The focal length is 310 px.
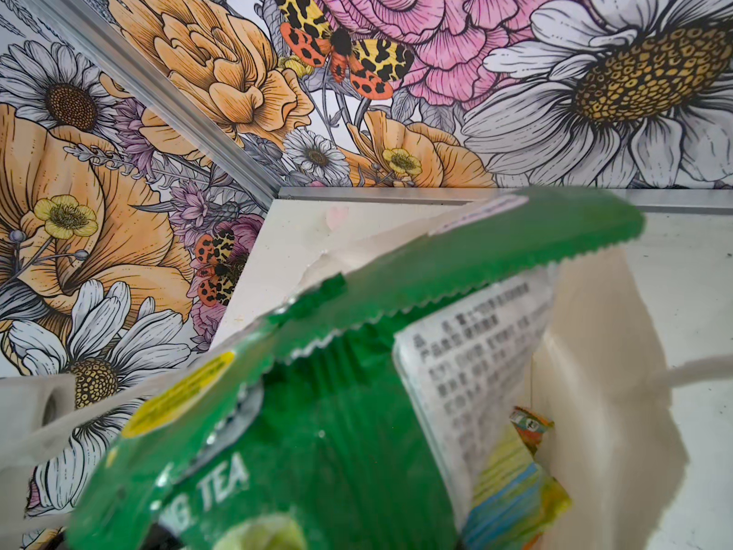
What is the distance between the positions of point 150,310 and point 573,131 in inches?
27.05

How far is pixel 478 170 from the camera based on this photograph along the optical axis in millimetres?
442

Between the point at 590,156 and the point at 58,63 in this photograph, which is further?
the point at 58,63

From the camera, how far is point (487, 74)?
314mm

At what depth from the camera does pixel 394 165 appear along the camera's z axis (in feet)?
1.656

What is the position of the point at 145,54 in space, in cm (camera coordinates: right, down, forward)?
(-32.4, -30.4, 49.5)

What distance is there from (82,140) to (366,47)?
43.3 centimetres

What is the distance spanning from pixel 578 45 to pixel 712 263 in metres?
0.238

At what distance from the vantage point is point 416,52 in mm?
324

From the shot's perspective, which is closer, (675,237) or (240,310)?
(675,237)

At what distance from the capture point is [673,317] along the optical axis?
28.5cm

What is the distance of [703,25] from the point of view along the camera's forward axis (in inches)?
8.67

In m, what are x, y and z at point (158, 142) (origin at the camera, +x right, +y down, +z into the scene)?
(-0.350, -0.209, 0.556)

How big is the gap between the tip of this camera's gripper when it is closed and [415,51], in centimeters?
35.9

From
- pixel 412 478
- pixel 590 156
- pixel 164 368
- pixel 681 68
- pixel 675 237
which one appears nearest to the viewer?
pixel 412 478

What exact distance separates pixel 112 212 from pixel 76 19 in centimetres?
23.6

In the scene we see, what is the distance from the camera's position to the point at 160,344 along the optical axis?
58.9cm

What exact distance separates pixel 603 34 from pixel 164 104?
606 mm

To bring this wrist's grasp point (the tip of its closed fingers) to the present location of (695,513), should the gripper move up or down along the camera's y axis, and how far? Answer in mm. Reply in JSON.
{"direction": "down", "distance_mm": 129}

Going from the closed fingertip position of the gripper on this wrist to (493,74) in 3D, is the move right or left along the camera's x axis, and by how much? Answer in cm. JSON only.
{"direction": "right", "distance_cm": 12.4}

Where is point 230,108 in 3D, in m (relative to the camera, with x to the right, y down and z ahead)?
(-0.222, -0.255, 0.537)

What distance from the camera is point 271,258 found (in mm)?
618

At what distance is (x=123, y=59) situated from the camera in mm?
492

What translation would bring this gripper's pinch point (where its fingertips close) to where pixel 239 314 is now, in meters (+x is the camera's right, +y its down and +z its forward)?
(-0.246, 0.018, 0.511)

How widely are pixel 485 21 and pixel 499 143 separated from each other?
0.138m

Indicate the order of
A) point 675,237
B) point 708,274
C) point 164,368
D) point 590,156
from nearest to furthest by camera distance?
point 708,274
point 675,237
point 590,156
point 164,368

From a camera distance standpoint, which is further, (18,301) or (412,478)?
(18,301)
